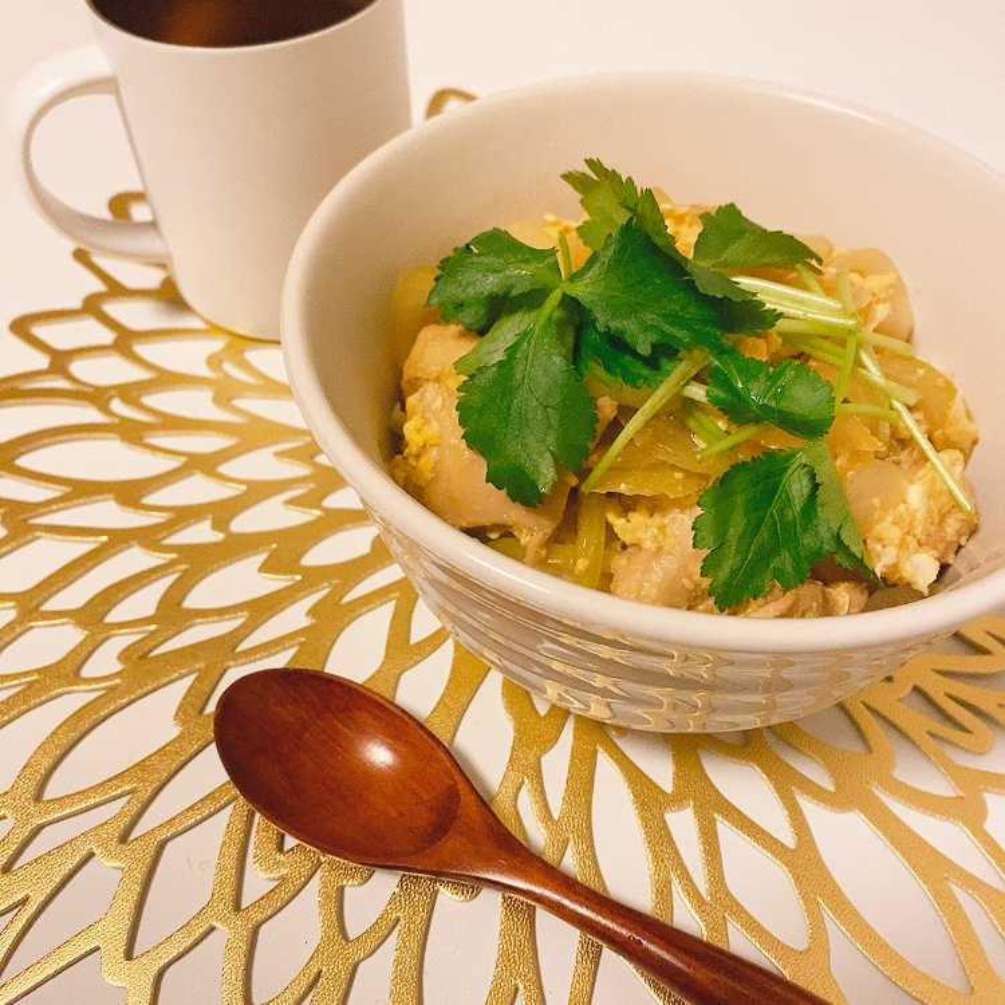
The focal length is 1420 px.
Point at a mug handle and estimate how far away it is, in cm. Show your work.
Position in the image: (51, 207)
Endpoints: (40, 64), (118, 257)
Apparent span = sqrt((118 - 40)^2 + (257 - 64)^2) = 208 px
True span ≈ 5.5 cm
Distance = focal length * true span / apparent span = 1420 * 5.5 / 208 = 37.5 cm
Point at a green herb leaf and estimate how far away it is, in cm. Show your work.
Position in the image: (529, 405)
Endpoints: (521, 501), (548, 298)
Apparent span = sqrt((548 - 521)^2 + (501 - 298)^2) = 205 px
True span ≈ 4.0 cm
Distance = focal length * true span / apparent span = 1420 * 4.0 / 205 = 27.7 cm
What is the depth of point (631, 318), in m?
0.28
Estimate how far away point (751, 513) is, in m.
0.27
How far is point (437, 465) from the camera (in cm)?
29.4
